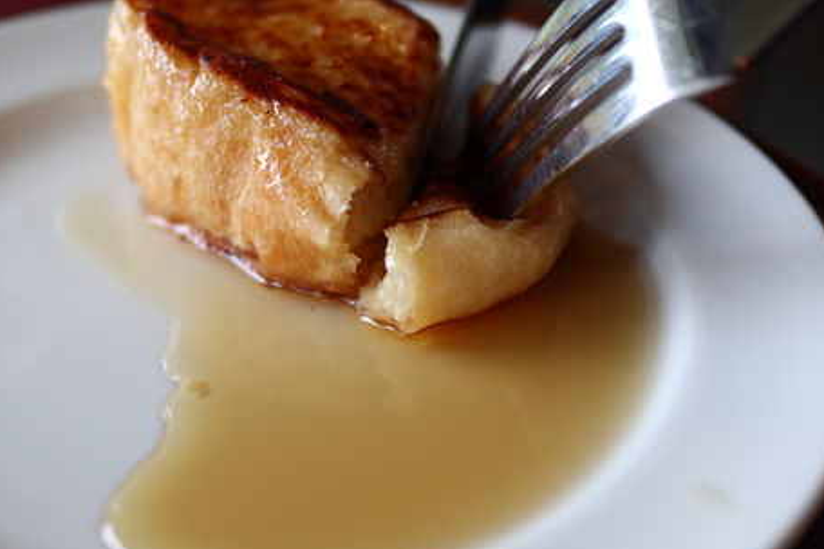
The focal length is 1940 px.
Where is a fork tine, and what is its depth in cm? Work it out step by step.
Position in the image: (557, 139)
Opposite edges: (494, 204), (629, 67)
Apparent size = √((629 − 494)² + (204 − 67)²) = 192 px
Physical size ≈ 3.1 cm
Depth = focal length × physical size ÷ apparent size = 1940 × 3.1 ÷ 192 = 31.3 cm
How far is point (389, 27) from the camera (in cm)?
33.9
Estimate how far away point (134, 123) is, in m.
0.337
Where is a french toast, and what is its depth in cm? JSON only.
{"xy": [308, 143], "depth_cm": 31.0}
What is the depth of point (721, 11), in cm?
28.8
